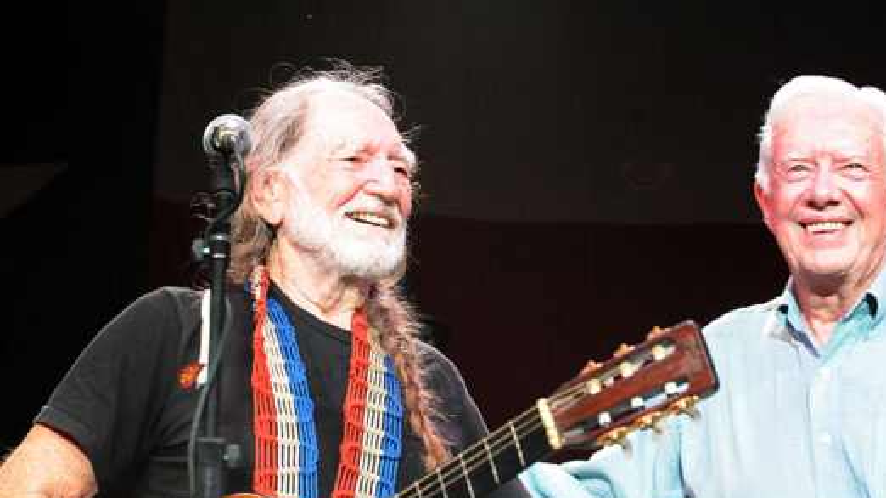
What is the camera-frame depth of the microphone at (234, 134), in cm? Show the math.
Edges: (202, 136), (253, 136)
True span across the line of sight ≈ 9.3 cm
Apparent span = 253 - 202 = 51 px
Focal length ≈ 1230 px
Depth = focal length · true span / apparent span = 1230 · 9.3 / 51 = 224.3 cm
